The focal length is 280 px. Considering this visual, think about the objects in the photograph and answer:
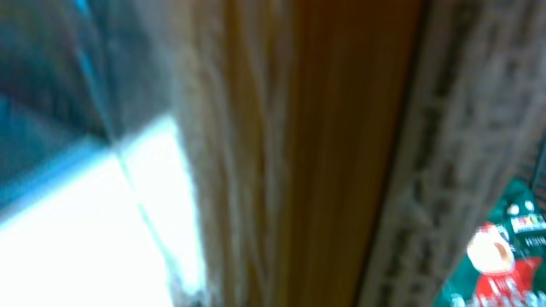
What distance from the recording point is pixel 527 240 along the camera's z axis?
349 millimetres
